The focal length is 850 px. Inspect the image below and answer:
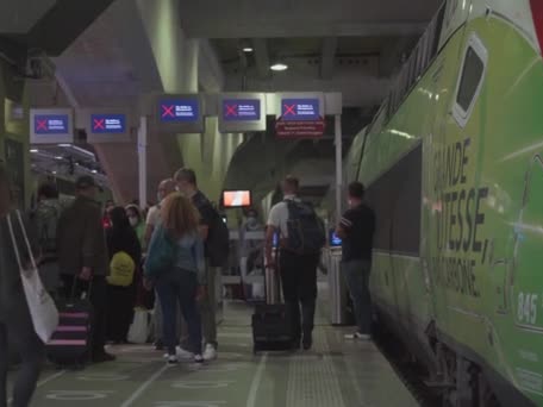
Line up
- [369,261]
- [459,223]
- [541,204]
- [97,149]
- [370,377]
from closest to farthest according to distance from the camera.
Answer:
[541,204] → [459,223] → [370,377] → [369,261] → [97,149]

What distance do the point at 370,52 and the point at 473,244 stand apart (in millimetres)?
21009

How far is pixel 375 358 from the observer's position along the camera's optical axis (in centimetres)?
783

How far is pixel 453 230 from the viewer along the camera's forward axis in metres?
4.20

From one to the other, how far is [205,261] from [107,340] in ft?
6.36

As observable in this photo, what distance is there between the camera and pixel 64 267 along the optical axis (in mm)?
7412

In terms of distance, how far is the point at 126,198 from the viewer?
20330mm

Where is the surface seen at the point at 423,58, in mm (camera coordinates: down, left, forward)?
(-1046, -1097, 6139)

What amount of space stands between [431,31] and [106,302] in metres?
4.22

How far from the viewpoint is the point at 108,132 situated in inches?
628

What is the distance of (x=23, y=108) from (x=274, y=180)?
33.5 m

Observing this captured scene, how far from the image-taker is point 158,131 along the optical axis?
14.6 m

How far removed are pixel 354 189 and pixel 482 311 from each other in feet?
17.4

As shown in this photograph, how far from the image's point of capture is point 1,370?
4553 millimetres

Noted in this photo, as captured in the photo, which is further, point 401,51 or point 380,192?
point 401,51

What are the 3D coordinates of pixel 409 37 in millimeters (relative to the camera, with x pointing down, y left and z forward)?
(-3876, -3208, 19831)

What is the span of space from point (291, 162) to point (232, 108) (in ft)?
85.9

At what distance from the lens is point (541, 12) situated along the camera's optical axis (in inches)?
128

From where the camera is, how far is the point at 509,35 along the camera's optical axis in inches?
138

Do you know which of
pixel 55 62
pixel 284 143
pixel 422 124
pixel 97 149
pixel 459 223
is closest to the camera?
pixel 459 223

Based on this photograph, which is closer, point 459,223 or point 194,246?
point 459,223

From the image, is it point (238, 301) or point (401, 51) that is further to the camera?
point (401, 51)

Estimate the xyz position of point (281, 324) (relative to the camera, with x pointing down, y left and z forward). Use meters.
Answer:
(1.17, -0.10, 8.31)
